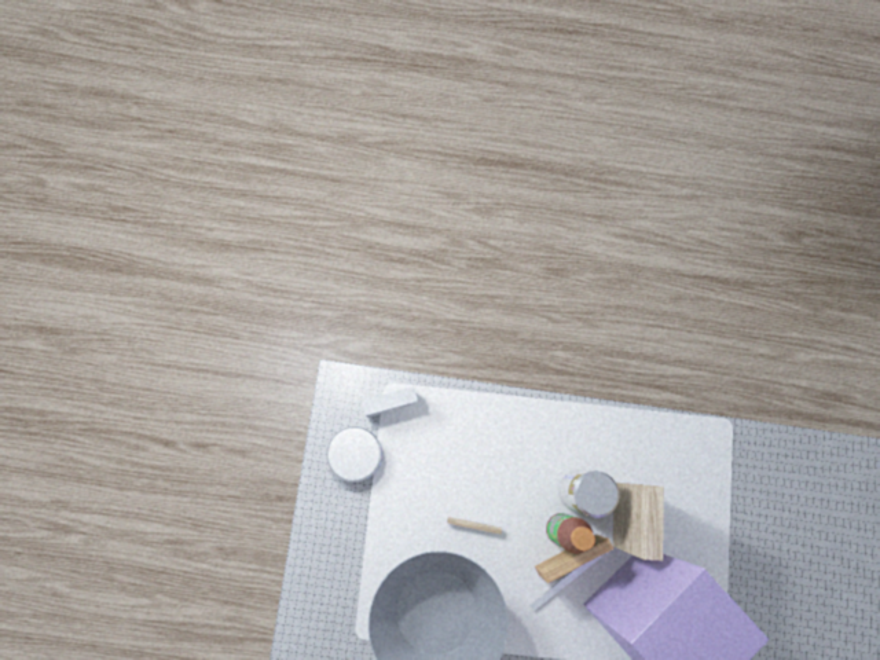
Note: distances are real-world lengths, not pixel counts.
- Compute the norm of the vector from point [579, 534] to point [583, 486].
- 72 millimeters
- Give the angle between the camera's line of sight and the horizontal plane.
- 80 deg
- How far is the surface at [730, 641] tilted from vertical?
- 90 deg
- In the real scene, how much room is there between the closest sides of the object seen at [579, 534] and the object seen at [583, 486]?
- 7 millimeters
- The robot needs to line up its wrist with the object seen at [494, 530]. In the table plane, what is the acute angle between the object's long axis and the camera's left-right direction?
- 11 deg
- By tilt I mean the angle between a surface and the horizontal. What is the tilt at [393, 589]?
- 62 deg
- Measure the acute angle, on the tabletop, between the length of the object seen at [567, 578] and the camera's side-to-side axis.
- 36 deg
